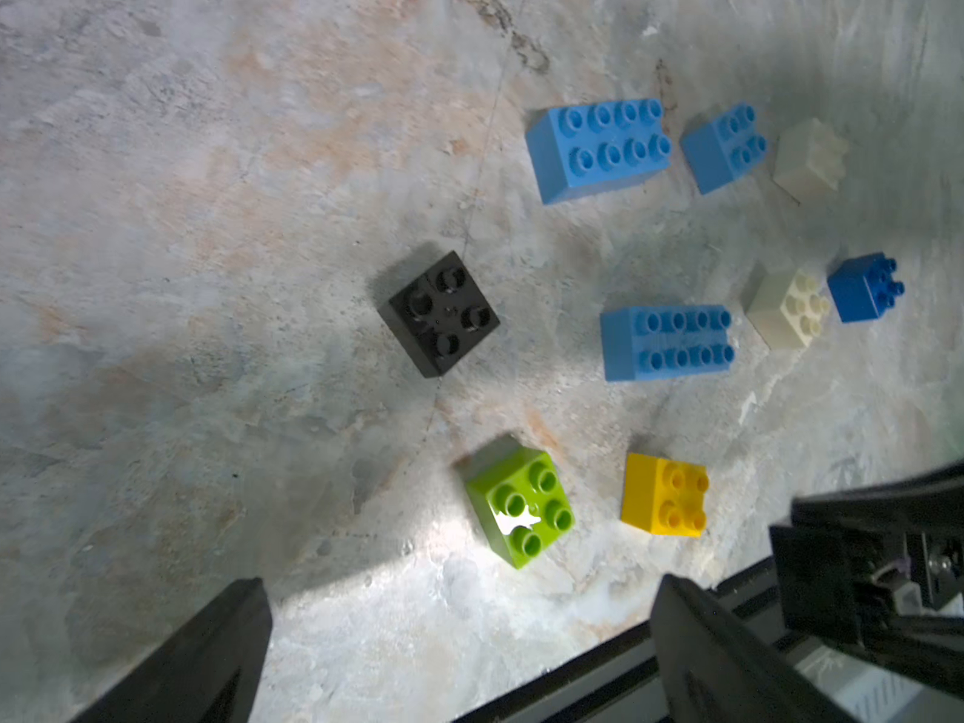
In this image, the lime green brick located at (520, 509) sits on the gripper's right.
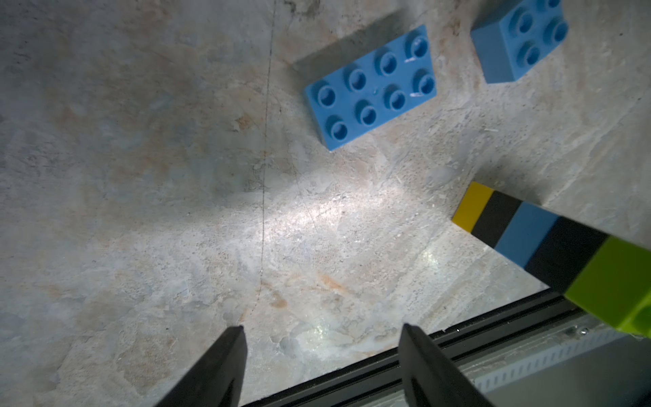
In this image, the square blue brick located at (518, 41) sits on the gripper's right.
